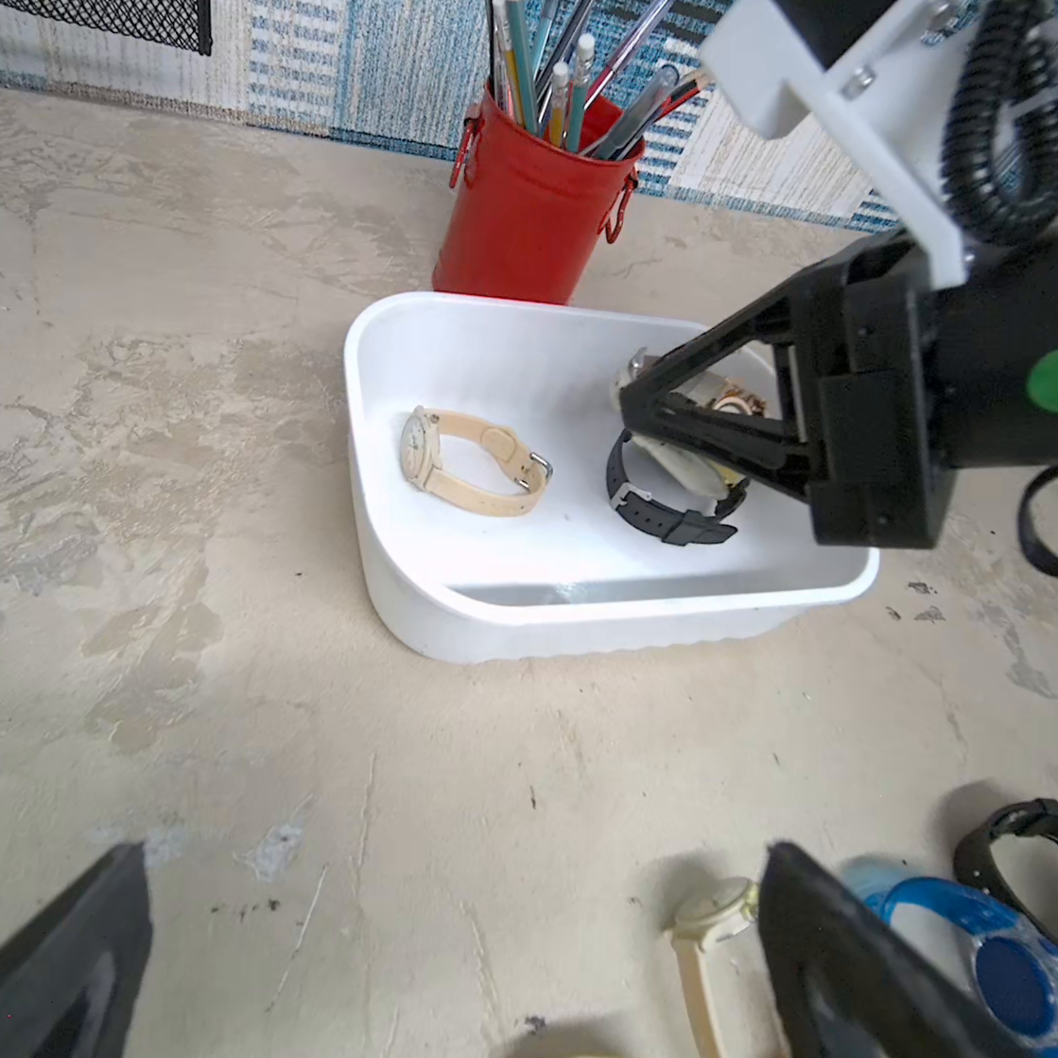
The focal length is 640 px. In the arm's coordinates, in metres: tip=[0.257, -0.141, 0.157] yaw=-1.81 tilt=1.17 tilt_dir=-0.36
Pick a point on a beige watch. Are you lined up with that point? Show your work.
Beige watch: at (427, 425)
Where the gripper would land if lowered vertically: (336, 972)
Gap right in the image ~ 0.016 m
Gap up in the image ~ 0.197 m
Image right, in the arm's axes = (cos(yaw), sin(yaw)) = (cos(-1.81), sin(-1.81)) = (-0.237, -0.972)
Image up, in the arm's axes = (-sin(yaw), cos(yaw)) = (0.972, -0.237)
Move = gap right * image right + gap up * image up = 0.016 * (-0.237, -0.972) + 0.197 * (0.972, -0.237) = (0.188, -0.062) m
Goal = tip + move = (0.257, -0.141) + (0.188, -0.062) = (0.445, -0.203) m
Distance to move = sqrt(0.188**2 + (-0.062)**2) = 0.198 m
Lined up (within 0.02 m)? 0.198 >= 0.02, so no
